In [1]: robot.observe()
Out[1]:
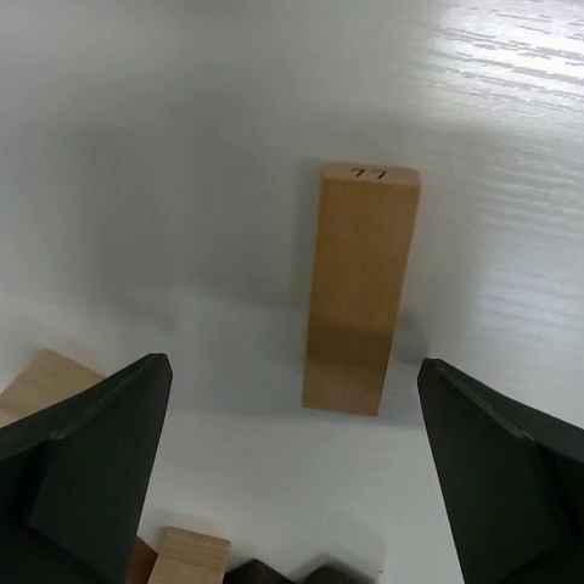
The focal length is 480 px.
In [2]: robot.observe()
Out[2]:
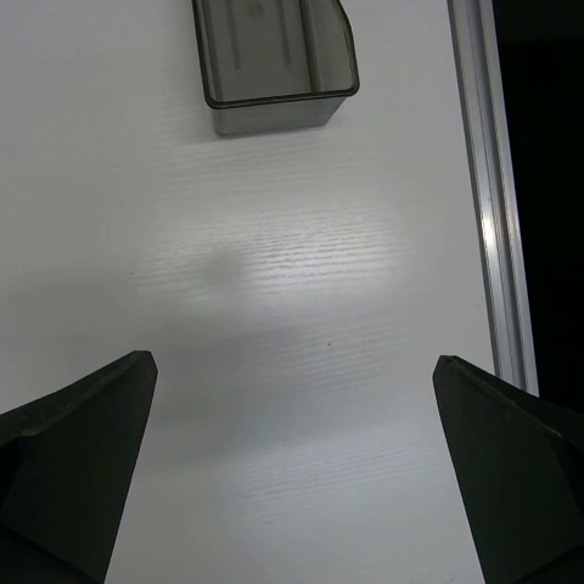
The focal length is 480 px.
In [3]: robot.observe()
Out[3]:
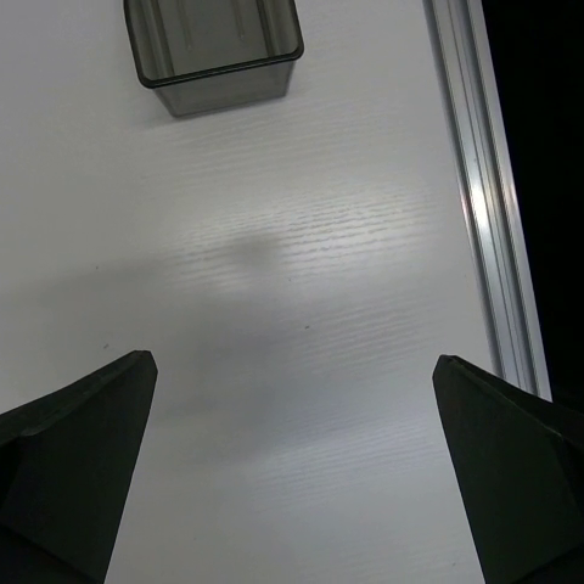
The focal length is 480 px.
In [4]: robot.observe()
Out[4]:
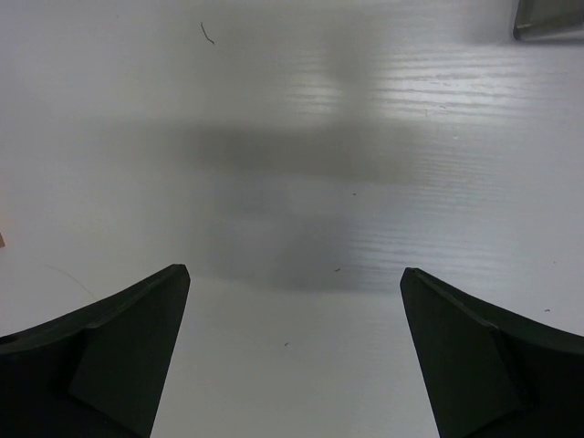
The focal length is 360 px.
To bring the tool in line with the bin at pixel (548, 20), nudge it right.
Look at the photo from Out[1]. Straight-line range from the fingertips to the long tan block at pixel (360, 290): 3.7 cm.
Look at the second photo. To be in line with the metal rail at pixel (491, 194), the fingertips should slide 13.7 cm to the right.
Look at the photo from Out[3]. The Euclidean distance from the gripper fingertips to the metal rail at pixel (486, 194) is 21.8 cm.
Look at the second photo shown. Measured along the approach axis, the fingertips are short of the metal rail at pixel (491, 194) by 18.7 cm.
